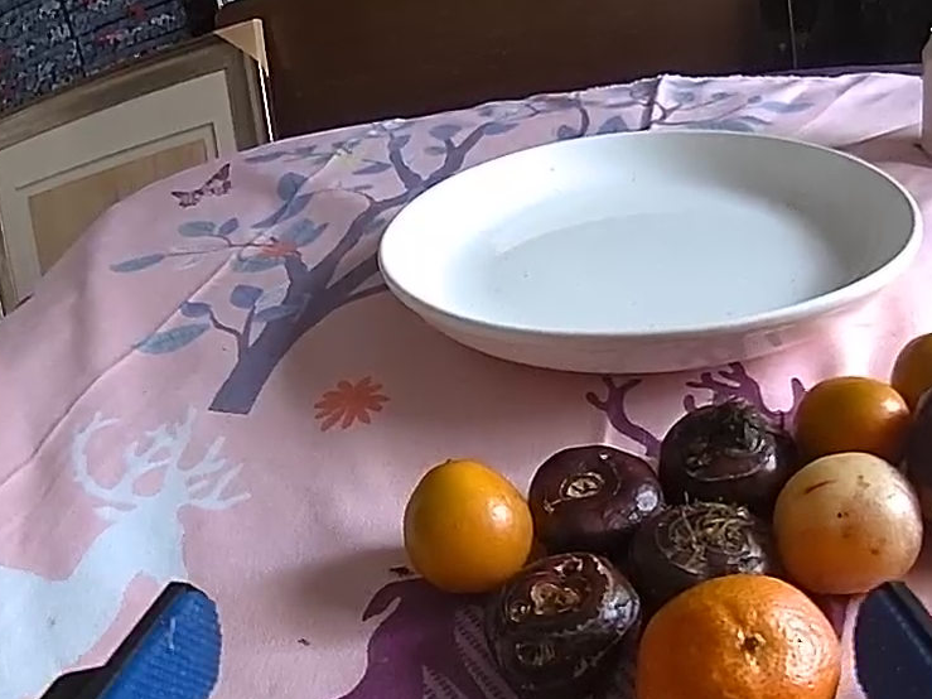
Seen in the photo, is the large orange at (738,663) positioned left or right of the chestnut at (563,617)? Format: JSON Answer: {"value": "right"}
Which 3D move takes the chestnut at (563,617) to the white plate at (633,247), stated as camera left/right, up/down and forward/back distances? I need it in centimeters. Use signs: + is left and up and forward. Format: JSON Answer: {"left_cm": -4.4, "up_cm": 12.6, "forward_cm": 20.7}
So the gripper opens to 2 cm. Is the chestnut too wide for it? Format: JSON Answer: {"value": true}
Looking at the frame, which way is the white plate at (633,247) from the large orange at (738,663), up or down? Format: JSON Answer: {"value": "up"}
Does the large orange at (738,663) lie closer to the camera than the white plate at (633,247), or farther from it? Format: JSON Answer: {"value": "closer"}
